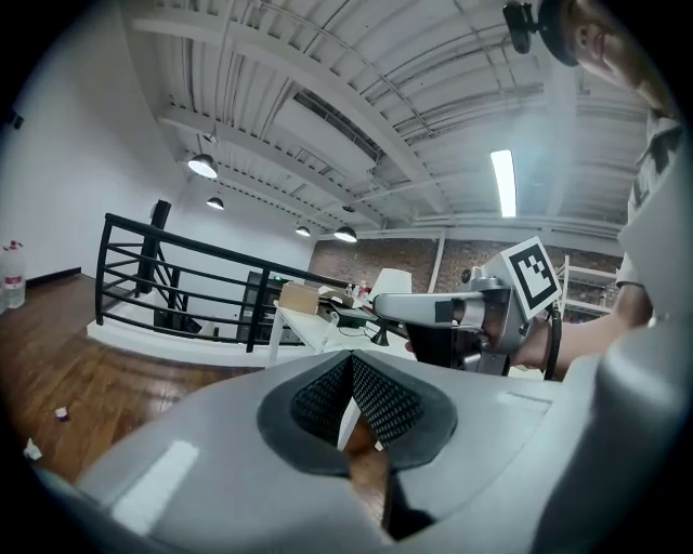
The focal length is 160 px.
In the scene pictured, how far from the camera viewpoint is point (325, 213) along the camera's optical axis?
5479mm

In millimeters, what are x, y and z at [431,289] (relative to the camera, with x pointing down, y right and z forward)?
(360, 1688, 3057)

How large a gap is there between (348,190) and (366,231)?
1511 mm

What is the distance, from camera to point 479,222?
244.3 centimetres

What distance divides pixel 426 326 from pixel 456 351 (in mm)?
65

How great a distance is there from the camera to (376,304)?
158 millimetres

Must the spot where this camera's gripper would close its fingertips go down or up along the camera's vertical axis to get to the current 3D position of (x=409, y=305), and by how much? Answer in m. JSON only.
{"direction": "up", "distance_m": 0.022}

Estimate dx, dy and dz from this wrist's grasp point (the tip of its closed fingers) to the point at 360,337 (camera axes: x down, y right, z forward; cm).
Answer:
(27.6, 5.6, 67.5)

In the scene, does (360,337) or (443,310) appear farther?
(360,337)

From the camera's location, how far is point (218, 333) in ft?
14.411

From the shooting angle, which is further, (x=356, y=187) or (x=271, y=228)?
(x=271, y=228)

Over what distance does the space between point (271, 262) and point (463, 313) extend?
1.475 metres

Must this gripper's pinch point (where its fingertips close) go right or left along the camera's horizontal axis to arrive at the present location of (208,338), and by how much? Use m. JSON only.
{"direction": "left", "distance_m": 1.197}

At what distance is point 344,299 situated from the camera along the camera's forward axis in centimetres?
92.9

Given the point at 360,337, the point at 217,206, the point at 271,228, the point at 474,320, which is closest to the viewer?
the point at 474,320

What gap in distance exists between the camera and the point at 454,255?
2.926 m

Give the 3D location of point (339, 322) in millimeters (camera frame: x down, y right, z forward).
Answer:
(274, -41, 845)

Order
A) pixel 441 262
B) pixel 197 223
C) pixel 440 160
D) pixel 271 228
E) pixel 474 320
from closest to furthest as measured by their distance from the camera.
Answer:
pixel 474 320
pixel 440 160
pixel 441 262
pixel 197 223
pixel 271 228

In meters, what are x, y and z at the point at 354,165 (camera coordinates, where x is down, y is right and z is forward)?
(-1.580, 0.110, 2.172)

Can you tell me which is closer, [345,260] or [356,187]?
[356,187]

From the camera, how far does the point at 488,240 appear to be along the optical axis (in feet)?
8.075

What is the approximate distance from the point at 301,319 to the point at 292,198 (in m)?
4.829

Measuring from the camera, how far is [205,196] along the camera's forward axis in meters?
4.300

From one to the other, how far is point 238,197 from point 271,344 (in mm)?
6199

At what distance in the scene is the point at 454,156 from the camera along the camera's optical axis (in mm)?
1729

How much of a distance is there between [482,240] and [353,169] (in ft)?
8.727

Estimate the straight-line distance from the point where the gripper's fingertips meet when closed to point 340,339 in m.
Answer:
0.637
